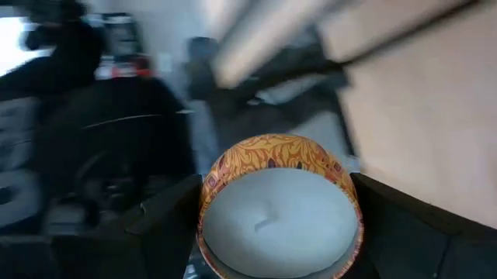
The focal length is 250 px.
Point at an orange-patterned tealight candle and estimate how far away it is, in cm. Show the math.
Pixel: (280, 205)
Opposite edges: (199, 206), (359, 206)
Size in the image = 359 - 199 = 160 px
Physical size ≈ 5.4 cm
Depth = focal length × physical size / size in the image = 250 × 5.4 / 160 = 8.4 cm
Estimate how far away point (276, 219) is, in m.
0.09
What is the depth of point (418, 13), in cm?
21.1
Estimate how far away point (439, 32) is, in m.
0.20
